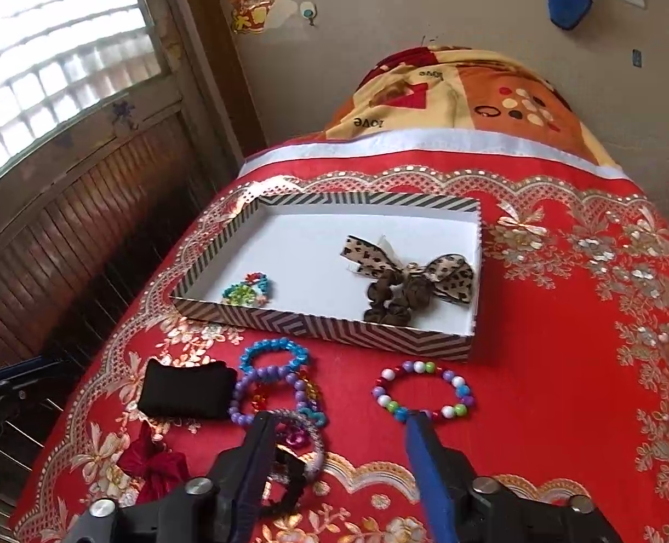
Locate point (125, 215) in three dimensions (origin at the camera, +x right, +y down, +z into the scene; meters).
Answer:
(-0.400, -0.125, 0.560)

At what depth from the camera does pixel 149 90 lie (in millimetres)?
566

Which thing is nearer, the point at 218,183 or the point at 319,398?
the point at 319,398

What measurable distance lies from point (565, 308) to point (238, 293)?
360mm

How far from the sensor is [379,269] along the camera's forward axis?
1.142 feet

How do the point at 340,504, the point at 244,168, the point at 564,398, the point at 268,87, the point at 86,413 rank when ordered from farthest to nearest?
1. the point at 268,87
2. the point at 244,168
3. the point at 86,413
4. the point at 564,398
5. the point at 340,504

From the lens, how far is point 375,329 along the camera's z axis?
0.27 m

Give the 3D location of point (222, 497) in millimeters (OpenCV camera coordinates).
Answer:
(-27, 51, 62)

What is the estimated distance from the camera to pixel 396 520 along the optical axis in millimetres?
176

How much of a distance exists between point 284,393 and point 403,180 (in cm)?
34.6

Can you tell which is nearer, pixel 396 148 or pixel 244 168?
pixel 396 148

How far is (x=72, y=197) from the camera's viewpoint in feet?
1.45

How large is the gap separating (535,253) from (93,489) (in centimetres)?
55.3

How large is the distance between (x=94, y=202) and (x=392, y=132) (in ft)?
1.73

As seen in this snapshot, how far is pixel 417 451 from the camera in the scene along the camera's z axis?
92mm

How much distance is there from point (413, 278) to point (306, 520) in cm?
23.6

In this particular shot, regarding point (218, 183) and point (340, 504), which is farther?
point (218, 183)

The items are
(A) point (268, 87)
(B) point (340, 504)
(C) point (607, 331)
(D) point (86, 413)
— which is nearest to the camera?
(B) point (340, 504)

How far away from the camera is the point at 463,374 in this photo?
25.4 cm

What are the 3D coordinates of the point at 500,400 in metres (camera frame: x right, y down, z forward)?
(0.132, 0.096, 0.228)

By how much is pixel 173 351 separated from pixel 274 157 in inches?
15.68

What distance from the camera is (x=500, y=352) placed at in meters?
0.26

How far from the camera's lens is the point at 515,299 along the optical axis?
305 mm
